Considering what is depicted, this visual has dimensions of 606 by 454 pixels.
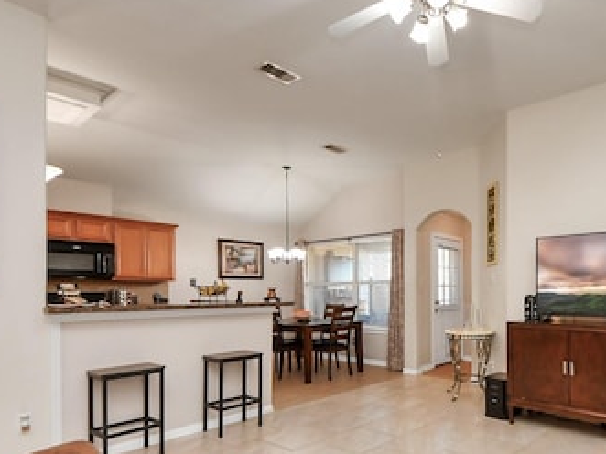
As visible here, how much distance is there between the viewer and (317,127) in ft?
16.5

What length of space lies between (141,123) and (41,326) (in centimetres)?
271

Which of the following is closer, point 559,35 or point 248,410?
point 559,35

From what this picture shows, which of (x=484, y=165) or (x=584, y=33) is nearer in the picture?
(x=584, y=33)

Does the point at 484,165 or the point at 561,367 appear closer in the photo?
the point at 561,367

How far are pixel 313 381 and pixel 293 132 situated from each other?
3.07 metres

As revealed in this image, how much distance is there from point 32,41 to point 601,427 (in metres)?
4.91

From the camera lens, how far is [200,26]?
3.40 metres

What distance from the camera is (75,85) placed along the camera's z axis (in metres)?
4.60

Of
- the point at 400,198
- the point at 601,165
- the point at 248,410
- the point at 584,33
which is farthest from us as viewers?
the point at 400,198

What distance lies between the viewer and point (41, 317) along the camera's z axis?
3283 mm

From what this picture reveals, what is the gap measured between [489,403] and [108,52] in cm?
416

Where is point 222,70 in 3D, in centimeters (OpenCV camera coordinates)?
(-54, -120, 398)

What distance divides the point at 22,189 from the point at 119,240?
3489 mm

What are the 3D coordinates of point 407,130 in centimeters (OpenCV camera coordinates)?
(121, -105, 491)

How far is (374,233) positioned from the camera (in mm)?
6717

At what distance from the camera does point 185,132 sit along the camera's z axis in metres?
5.56

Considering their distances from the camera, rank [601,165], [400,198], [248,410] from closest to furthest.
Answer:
[601,165] < [248,410] < [400,198]

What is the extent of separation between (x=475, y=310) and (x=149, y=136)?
14.1 ft

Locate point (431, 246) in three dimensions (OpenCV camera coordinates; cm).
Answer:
(192, 29, 619)

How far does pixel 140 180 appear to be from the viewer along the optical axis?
22.3ft

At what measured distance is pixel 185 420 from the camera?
3.76 m

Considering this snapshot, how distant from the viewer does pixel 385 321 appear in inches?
262
